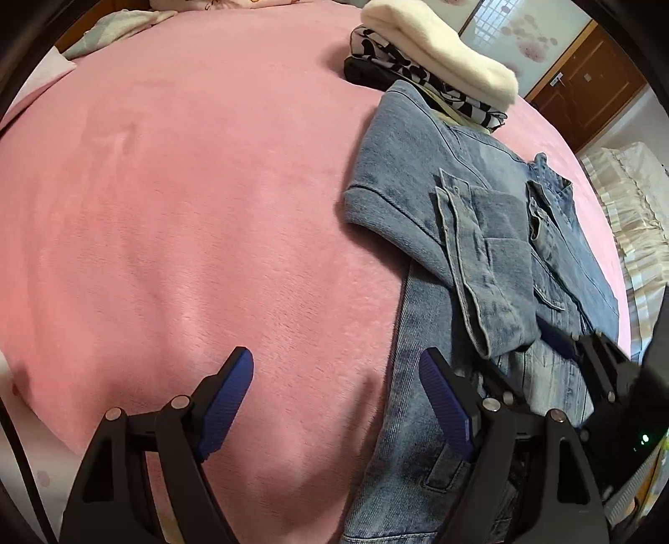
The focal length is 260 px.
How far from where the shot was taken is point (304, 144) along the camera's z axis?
0.198m

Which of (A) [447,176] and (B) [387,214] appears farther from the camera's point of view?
(A) [447,176]

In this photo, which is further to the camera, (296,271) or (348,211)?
(348,211)

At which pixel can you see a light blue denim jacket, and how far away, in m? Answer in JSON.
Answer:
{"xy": [468, 234], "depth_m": 0.203}

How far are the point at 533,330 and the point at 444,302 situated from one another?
114 mm

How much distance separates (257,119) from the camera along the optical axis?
197 mm

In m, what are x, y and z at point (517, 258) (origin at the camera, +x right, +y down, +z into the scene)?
(0.194, -0.028, 0.221)

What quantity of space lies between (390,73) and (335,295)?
0.365m

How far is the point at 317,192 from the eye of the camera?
7.12 inches

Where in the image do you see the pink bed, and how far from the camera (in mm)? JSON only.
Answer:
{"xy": [188, 209], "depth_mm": 149}

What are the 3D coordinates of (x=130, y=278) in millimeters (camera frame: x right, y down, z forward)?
(-126, -4, 123)

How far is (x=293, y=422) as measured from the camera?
0.127m

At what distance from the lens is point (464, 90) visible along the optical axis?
0.278 m

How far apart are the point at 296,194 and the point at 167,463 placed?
17.2 centimetres

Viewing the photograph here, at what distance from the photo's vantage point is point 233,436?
0.117m

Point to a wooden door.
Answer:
(586, 92)

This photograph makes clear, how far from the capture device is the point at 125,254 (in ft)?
0.414

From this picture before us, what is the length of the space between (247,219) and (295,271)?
0.158ft

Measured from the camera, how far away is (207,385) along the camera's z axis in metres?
0.078

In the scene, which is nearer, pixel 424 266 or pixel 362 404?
pixel 362 404
